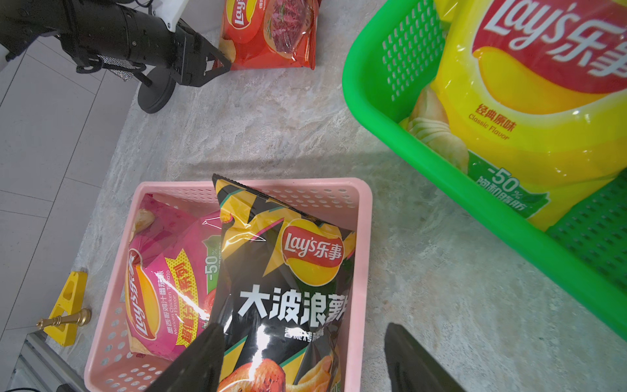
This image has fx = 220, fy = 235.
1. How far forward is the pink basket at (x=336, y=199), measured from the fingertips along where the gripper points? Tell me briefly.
151mm in the pointing direction.
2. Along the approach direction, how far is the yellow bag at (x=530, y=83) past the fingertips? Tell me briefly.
Approx. 87mm.
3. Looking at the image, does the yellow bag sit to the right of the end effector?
yes
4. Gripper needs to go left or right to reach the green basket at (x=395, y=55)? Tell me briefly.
right
